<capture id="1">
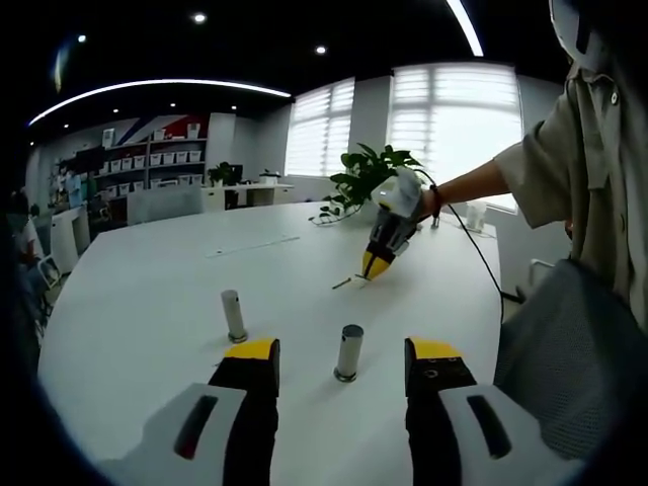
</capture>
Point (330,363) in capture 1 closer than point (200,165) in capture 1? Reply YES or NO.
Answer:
YES
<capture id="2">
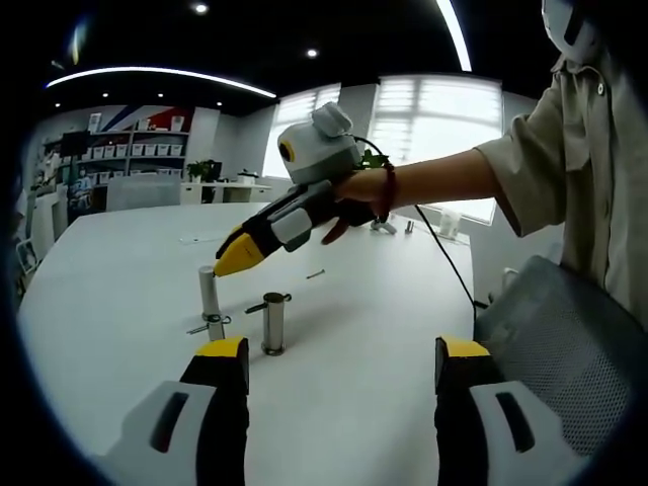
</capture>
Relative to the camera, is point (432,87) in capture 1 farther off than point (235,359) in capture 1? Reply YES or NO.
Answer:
YES
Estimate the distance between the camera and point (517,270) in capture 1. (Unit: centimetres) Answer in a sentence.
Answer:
The distance between the lens and point (517,270) in capture 1 is 170 centimeters.
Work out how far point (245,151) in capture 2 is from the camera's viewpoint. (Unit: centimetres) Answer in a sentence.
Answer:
The image puts point (245,151) in capture 2 at a depth of 450 centimeters.
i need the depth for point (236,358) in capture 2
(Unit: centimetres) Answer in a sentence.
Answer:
The camera sees point (236,358) in capture 2 at a depth of 8 centimeters.
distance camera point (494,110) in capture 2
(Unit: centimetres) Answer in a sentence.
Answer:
Along the camera's viewing axis, point (494,110) in capture 2 is 161 centimeters out.
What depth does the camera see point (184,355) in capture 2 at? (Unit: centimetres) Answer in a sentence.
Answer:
Seen from the camera, point (184,355) in capture 2 lies at a depth of 15 centimeters.
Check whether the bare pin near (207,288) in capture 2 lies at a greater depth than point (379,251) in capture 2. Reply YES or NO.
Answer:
NO
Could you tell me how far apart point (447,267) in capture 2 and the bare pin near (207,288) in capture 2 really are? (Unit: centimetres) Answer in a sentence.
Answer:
Measured point to point, point (447,267) in capture 2 and the bare pin near (207,288) in capture 2 are 62 centimeters apart.
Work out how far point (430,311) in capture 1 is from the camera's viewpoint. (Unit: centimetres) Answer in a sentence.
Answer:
Looking through the camera, point (430,311) in capture 1 is about 33 centimeters away.
